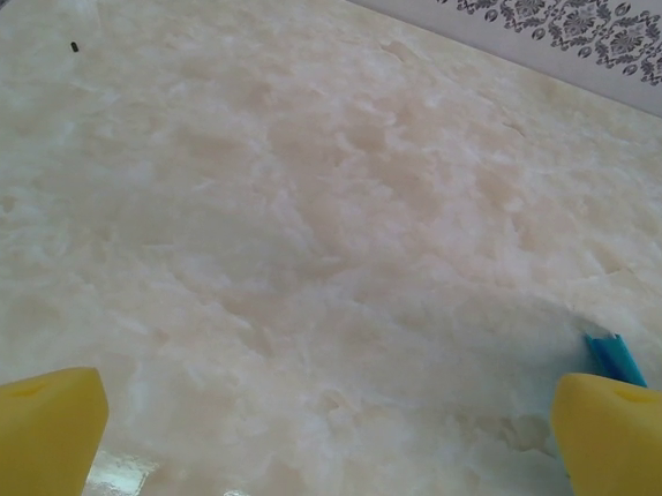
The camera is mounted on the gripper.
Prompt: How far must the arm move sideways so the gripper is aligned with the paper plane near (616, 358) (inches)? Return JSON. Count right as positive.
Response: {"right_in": 9.1}

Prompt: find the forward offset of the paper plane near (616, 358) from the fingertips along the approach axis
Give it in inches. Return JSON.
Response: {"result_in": 8.3}

